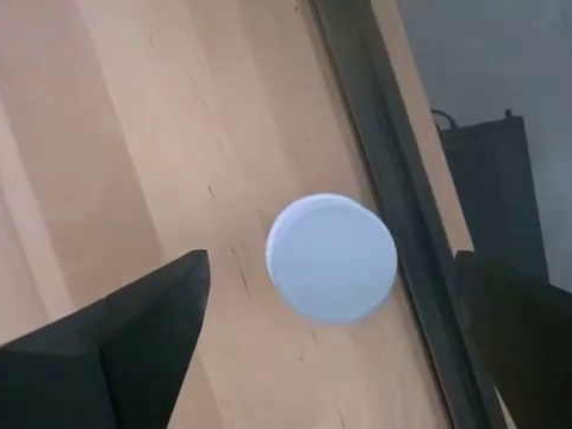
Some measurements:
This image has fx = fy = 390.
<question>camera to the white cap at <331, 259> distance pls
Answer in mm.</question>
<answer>107 millimetres</answer>
